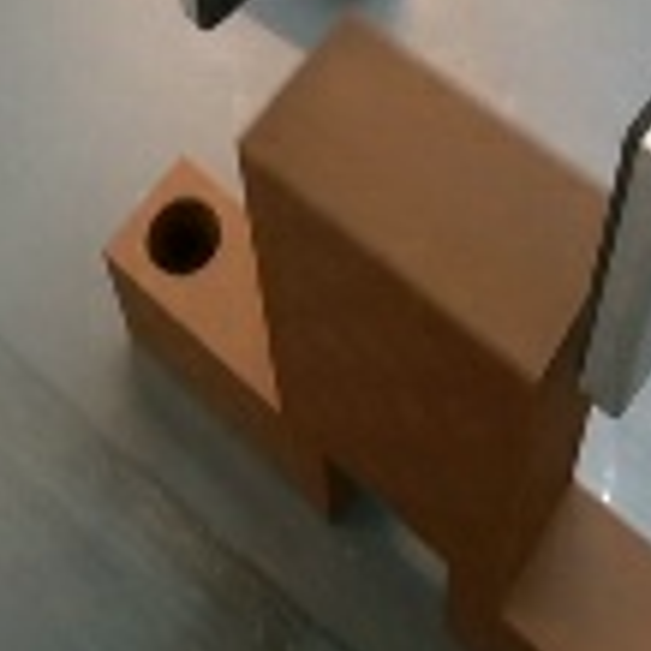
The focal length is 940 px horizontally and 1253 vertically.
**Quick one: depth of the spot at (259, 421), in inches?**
9.0 in

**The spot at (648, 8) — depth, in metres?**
0.305 m

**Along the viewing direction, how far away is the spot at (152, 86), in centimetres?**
30.4 cm

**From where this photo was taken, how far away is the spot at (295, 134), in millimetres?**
156 mm

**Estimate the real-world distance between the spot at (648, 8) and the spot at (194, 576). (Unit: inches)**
8.1 in

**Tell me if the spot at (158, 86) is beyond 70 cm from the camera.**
No

